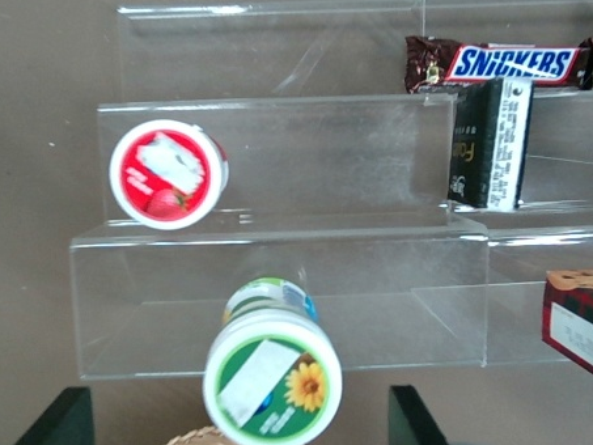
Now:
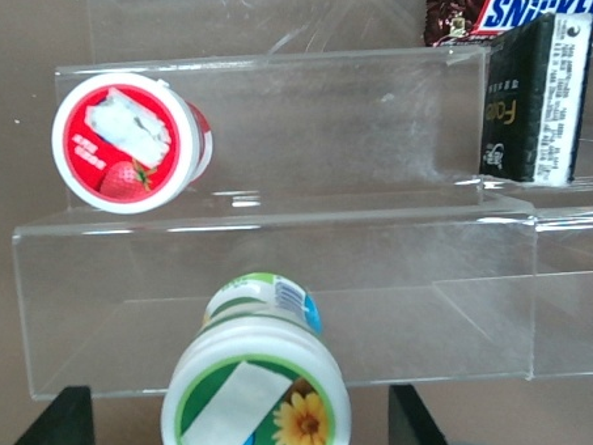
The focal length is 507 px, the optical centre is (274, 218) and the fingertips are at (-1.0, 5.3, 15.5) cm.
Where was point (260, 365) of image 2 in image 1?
[277, 342]
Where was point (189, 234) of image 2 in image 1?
[214, 246]
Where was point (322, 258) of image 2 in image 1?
[318, 267]
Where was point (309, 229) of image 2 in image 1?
[309, 244]
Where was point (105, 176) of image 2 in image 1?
[151, 200]
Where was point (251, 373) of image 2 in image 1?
[271, 348]
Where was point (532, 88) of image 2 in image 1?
[485, 134]
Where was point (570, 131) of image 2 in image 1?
[515, 169]
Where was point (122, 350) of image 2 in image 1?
[155, 339]
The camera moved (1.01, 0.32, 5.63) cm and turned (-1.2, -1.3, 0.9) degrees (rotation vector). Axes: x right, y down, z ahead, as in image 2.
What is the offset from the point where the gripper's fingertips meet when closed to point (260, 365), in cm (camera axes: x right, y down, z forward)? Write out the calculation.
In image 1: (277, 342)
Lens distortion: small
Without the rotation = (277, 342) rotated by (1.2, 1.3, -0.9) degrees = (290, 331)
Shift in y = 331 - 365 = -34 px
Pixels from centre = 331 - 218 = 113 px
Depth = (focal length * move down - pixels from centre * move ahead) / shift = (507 * 0.32 - 113 * 5.63) / (-34) = (162.24 - 636.19) / (-34) = -473.95 / (-34) = 13.9 cm
Right of the camera = (x - centre x) * depth / focal length = (260 - 274) * 13.9 / 507 = -0.4 cm
Down from the camera = (y - centre y) * depth / focal length = (365 - 218) * 13.9 / 507 = 4.0 cm
Offset = (right, down, depth) - fingertips = (-0.4, 4.0, 13.9) - (-1.0, 5.3, 15.5) = (0.6, -1.3, -1.6) cm
Would closing now pinch that exact spot? maybe
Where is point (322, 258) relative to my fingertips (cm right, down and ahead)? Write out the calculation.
In image 1: (318, 267)
Lens distortion: small
Without the rotation = (318, 267) rotated by (1.2, 1.3, -0.9) degrees = (330, 256)
Shift in x = 330 - 322 = 8 px, too small to triangulate
Depth: about 22.5 cm
Right of the camera = (x - centre x) * depth / focal length = (322 - 274) * 22.5 / 507 = 2.1 cm
Down from the camera = (y - centre y) * depth / focal length = (258 - 218) * 22.5 / 507 = 1.8 cm
Offset = (right, down, depth) - fingertips = (2.1, 1.8, 22.5) - (-1.0, 5.3, 15.5) = (3.1, -3.5, 7.0) cm
Would closing now pinch that exact spot? no
